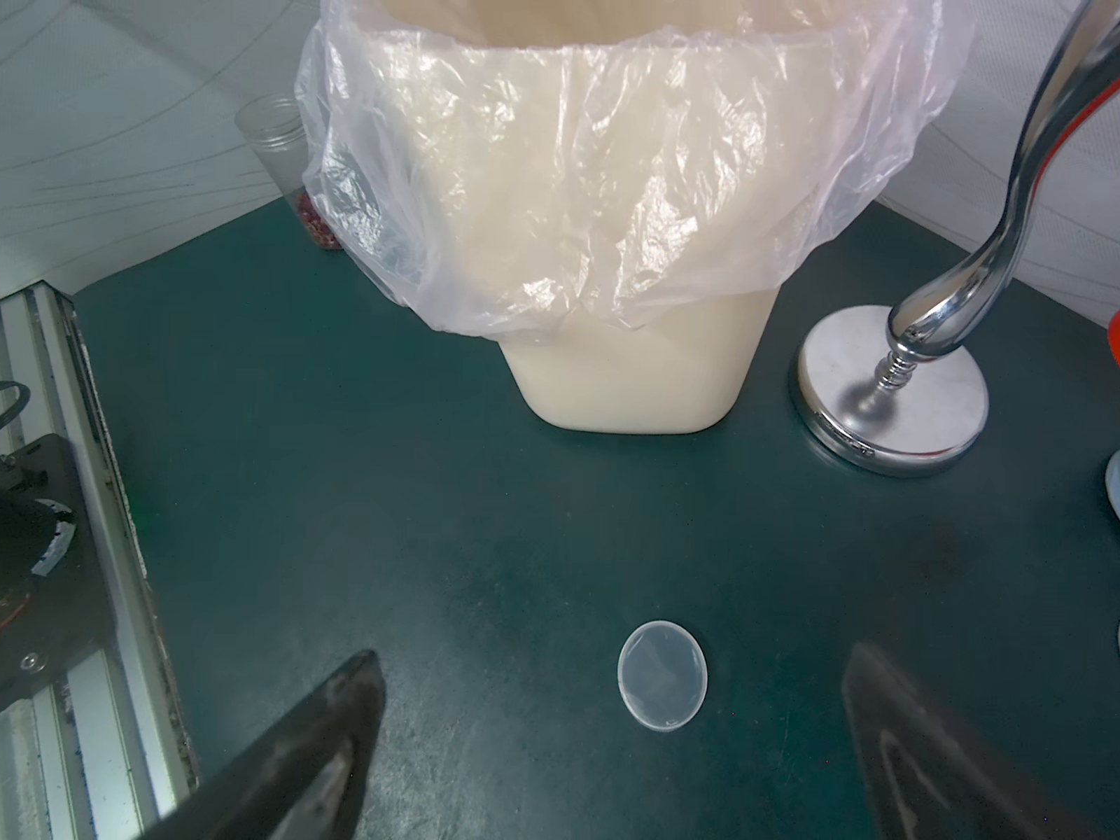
Going to the tall jar after the translucent lid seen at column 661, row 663, would the gripper head right or left? Left
If a divider were set up midway between the translucent lid and the tall jar, which compartment would the tall jar end up in, from the camera's view: right or left? Left
If your eyes travel up the frame, which of the tall jar or the translucent lid is the final one they meet? The tall jar
